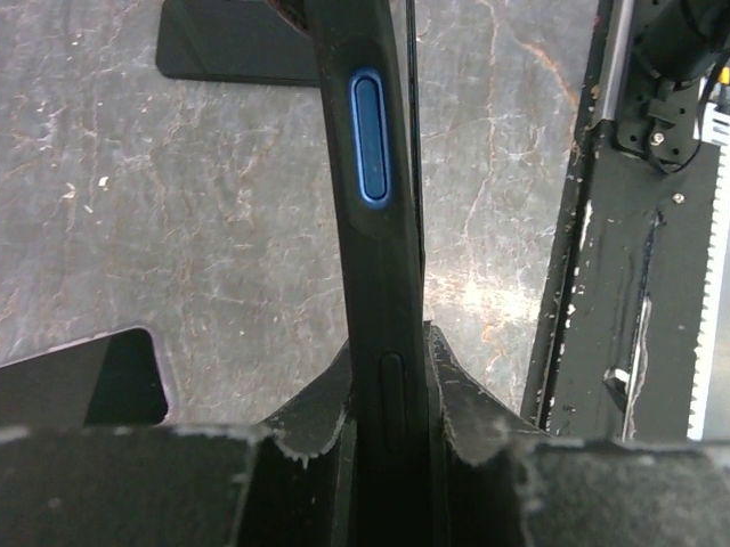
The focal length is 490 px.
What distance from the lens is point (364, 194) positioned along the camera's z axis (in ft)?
0.229

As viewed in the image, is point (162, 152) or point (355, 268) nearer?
point (355, 268)

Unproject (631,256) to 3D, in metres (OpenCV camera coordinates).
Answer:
(0.222, -0.014, 0.394)

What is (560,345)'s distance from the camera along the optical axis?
0.380 m

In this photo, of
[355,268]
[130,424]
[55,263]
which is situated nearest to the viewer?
[355,268]

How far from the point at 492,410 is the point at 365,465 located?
0.90 inches

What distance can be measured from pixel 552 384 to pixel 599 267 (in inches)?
4.12

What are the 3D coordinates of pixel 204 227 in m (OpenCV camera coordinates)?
(-0.121, -0.035, 0.383)

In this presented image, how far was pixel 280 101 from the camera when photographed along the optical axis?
15.90 inches

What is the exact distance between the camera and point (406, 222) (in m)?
0.071

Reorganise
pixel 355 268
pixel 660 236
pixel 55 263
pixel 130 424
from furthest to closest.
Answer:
pixel 660 236
pixel 55 263
pixel 130 424
pixel 355 268

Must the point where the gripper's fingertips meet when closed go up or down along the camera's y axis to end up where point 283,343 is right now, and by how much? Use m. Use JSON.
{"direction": "down", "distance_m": 0.033}

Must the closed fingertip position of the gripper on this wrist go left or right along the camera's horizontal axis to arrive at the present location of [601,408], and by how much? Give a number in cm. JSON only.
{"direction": "right", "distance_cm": 17.5}

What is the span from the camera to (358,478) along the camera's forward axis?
0.081 meters

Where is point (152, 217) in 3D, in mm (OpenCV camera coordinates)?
(-159, -43, 383)

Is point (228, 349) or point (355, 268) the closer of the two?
point (355, 268)

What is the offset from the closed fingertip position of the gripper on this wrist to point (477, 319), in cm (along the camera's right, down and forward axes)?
(7.9, 1.7, 23.2)

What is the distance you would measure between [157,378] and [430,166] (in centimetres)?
25.9

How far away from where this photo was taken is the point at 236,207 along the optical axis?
38.7 centimetres

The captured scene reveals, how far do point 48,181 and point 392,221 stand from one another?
0.399 metres

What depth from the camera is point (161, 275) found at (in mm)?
375

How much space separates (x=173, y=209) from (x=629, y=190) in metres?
0.371

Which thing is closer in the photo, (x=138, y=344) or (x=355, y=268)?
(x=355, y=268)

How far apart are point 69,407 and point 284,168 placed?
0.225m

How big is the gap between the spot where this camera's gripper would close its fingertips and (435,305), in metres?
0.237

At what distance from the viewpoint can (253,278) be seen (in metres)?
0.378

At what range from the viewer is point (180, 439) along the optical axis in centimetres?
3.6
